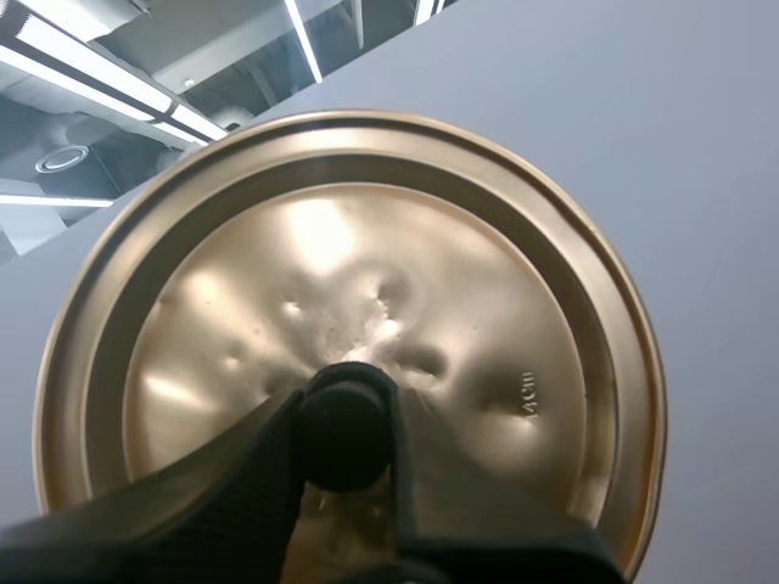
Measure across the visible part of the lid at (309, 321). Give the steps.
Physical span ≈ 17.2 cm
Edge pixels: (72, 294), (659, 361)
Apparent span = √((659 − 72)² + (361 − 294)²) = 591 px
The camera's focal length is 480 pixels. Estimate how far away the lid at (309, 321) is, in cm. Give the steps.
Depth = focal length × physical span ÷ apparent span = 480 × 17.2 ÷ 591 = 14.0 cm
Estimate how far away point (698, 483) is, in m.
0.342
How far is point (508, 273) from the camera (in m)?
0.141
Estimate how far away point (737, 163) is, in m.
0.327
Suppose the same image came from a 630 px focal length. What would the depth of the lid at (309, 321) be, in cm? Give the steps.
Depth = focal length × physical span ÷ apparent span = 630 × 17.2 ÷ 591 = 18.3 cm
